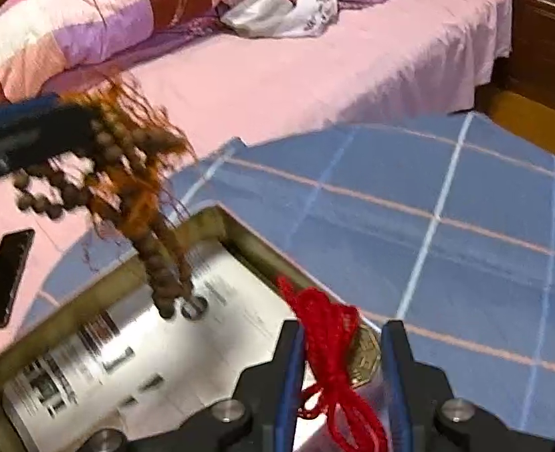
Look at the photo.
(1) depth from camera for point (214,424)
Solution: Around 75 millimetres.
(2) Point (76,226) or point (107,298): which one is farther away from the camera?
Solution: Point (76,226), I'd say.
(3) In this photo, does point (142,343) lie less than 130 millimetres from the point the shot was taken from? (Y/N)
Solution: N
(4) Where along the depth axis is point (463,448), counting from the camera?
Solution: Around 65 millimetres.
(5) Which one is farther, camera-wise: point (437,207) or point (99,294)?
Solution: Point (437,207) lies farther out.
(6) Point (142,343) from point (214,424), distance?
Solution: They're about 185 millimetres apart.
